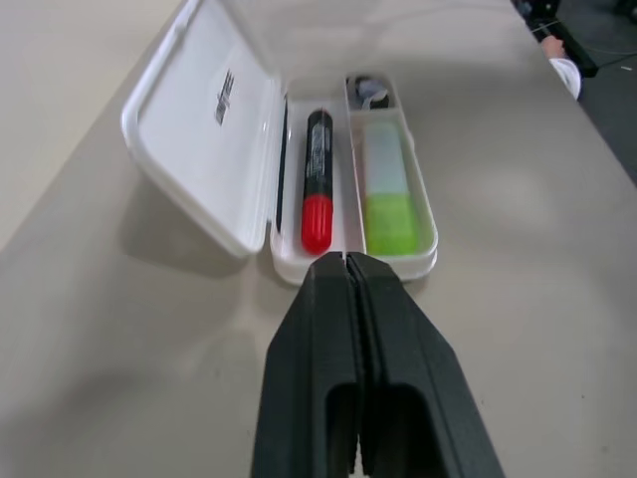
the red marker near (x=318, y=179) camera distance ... 221 millimeters
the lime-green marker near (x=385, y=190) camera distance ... 214 millimeters
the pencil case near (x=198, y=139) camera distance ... 173 millimeters
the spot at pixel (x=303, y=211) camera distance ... 211 millimeters
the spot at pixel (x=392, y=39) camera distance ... 377 millimeters
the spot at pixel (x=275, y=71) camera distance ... 293 millimeters
